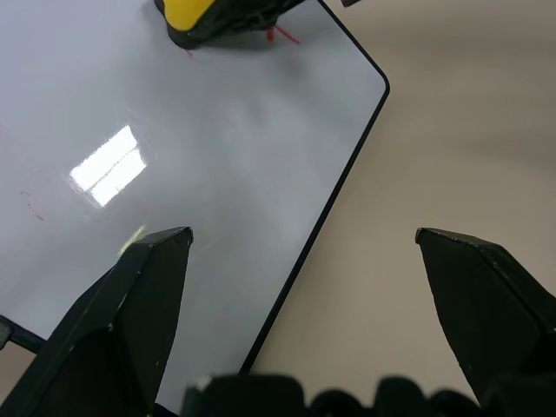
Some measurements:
Is the surface at (292, 39) located more distant from the camera compared to the surface at (58, 243)? Reply YES or NO. -> YES
Could you estimate how far the surface at (341, 129) is from the camera (cm)? Tell me briefly. -> I'd say 23.3 cm.
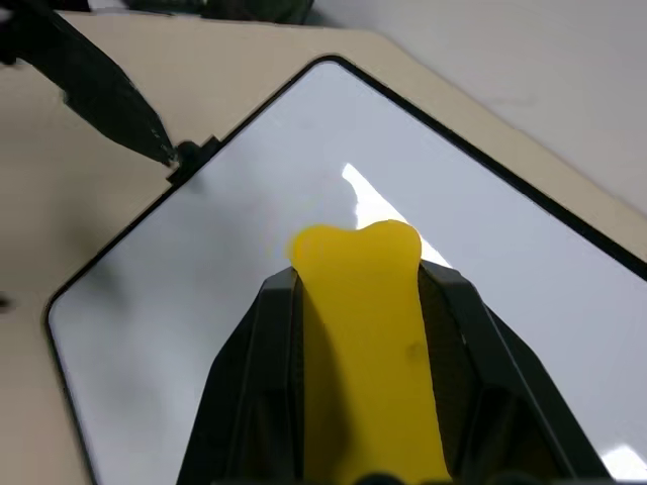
Is the surface at (371, 333) located more distant from the camera compared to the surface at (252, 243)? Reply YES or NO. -> NO
Could you estimate how far the surface at (437, 219) is from the camera (cm)? Tell me briefly. -> I'd say 14.7 cm.
